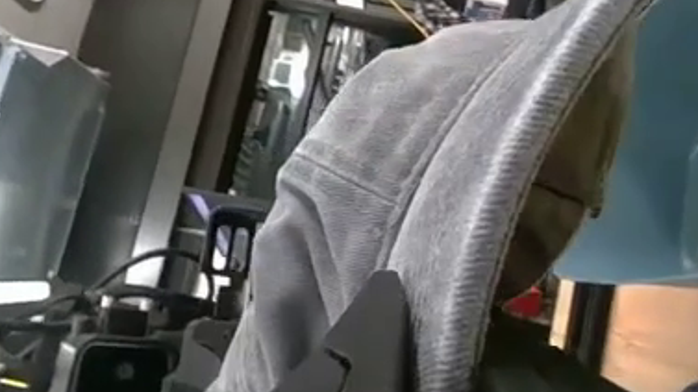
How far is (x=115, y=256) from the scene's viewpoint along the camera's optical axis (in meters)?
3.864

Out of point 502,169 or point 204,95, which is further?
point 204,95

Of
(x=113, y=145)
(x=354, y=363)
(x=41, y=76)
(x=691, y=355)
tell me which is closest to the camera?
(x=354, y=363)

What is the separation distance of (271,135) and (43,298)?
74.21 inches

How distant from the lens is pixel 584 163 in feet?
0.375

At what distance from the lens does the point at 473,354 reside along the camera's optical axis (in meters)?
0.072

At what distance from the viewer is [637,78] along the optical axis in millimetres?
494

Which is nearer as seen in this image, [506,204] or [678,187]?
[506,204]

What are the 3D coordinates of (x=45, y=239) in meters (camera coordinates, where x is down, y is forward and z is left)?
(0.249, 3.480, 1.741)

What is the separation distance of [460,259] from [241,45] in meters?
4.223

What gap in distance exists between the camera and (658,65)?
0.472 meters

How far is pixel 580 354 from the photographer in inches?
26.67

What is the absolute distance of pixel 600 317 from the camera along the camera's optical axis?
2.166 feet

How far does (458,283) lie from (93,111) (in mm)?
3938

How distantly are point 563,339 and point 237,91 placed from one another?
3.570m

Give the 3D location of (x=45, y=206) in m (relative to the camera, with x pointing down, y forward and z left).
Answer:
(0.056, 3.395, 1.699)

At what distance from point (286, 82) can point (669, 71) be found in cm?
381.4

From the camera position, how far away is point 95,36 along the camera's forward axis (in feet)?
13.034

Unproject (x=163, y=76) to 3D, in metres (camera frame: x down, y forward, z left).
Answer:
(-0.787, 3.966, 1.213)

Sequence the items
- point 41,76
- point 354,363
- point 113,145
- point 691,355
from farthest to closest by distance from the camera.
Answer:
point 113,145
point 41,76
point 691,355
point 354,363

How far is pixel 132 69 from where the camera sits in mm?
3962

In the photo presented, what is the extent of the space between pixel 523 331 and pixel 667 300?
1.755ft

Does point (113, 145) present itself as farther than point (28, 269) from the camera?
Yes
